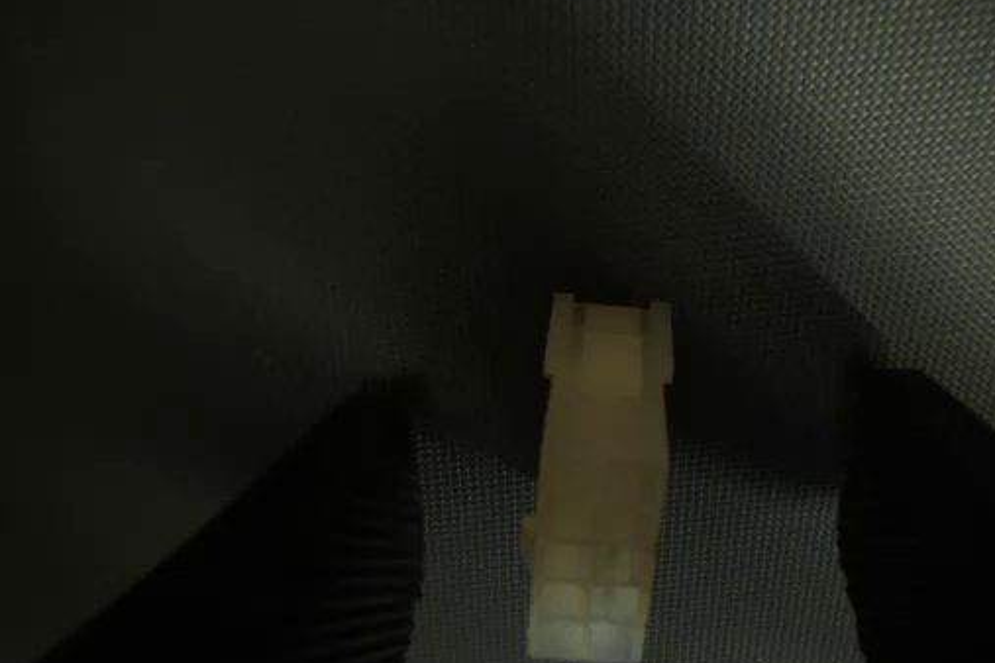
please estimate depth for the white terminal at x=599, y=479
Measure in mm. around 107 mm
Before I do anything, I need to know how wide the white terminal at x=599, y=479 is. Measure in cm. around 1.1 cm
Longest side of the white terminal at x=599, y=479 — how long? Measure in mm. around 35 mm
